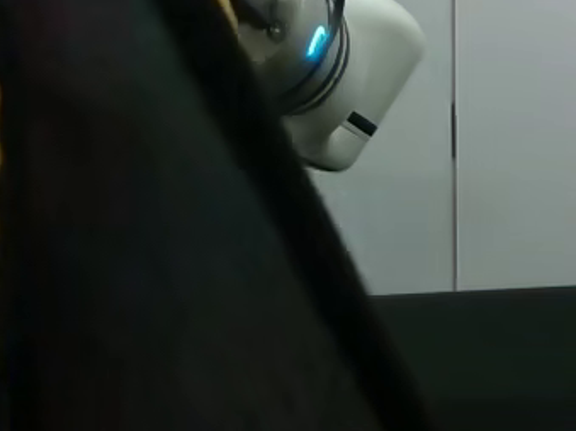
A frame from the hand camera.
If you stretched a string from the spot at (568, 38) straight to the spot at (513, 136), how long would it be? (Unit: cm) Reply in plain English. I get 8.4 centimetres.
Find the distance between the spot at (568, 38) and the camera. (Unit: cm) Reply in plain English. The depth is 76.6 centimetres.
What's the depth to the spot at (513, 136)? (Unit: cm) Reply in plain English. 78.1 centimetres or so.
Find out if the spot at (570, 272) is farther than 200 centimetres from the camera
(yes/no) no
